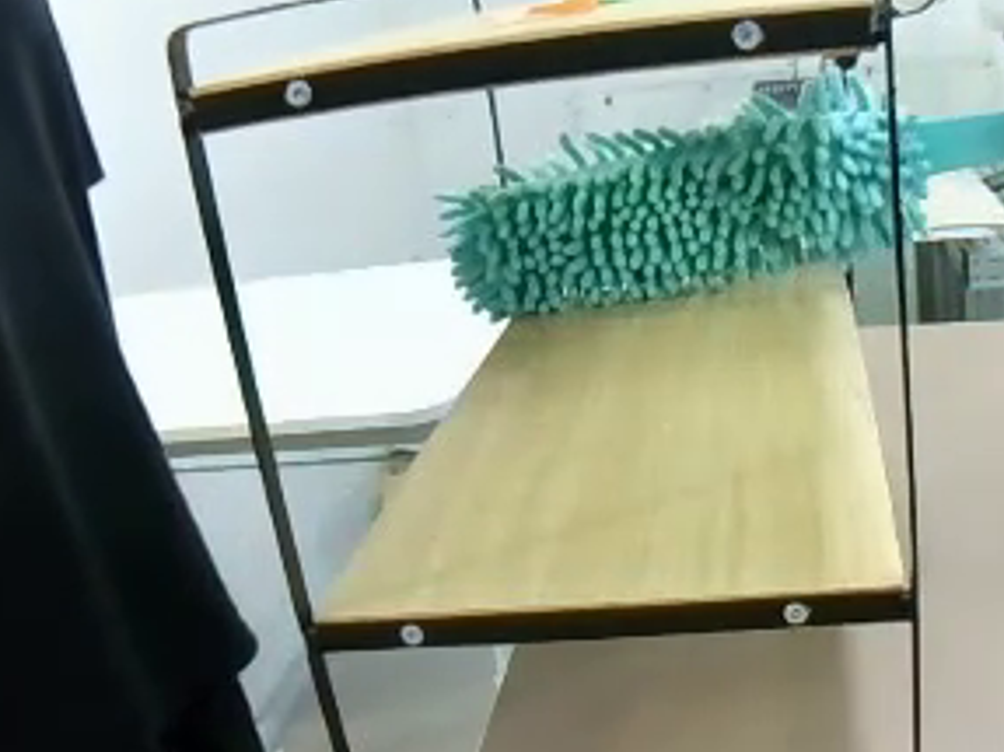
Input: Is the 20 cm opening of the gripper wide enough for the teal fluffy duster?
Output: Yes.
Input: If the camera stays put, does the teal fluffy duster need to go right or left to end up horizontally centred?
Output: Left.
